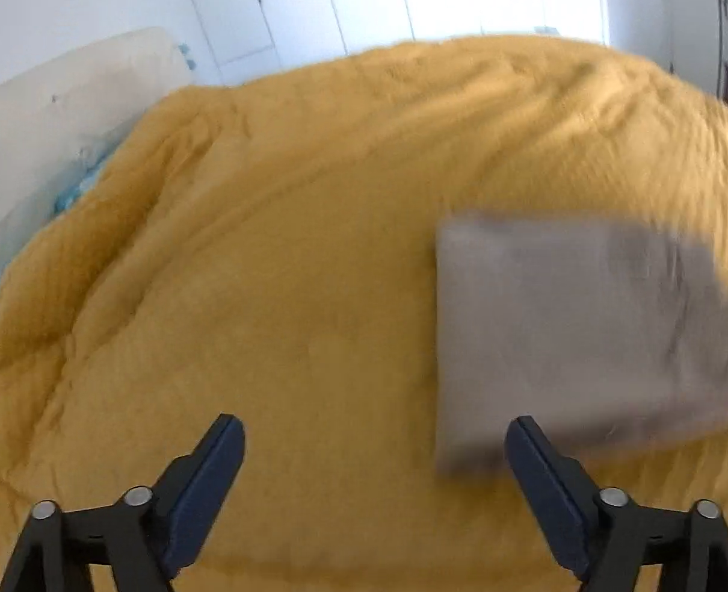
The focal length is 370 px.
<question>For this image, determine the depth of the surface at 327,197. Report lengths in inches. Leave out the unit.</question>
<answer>17.8</answer>
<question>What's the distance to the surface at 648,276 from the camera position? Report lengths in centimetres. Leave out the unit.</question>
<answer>23.0</answer>
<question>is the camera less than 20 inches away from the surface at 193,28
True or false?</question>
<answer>False.</answer>
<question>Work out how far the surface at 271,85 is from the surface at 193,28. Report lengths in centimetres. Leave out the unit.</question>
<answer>99.4</answer>
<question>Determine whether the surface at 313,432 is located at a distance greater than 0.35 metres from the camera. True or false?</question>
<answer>False.</answer>
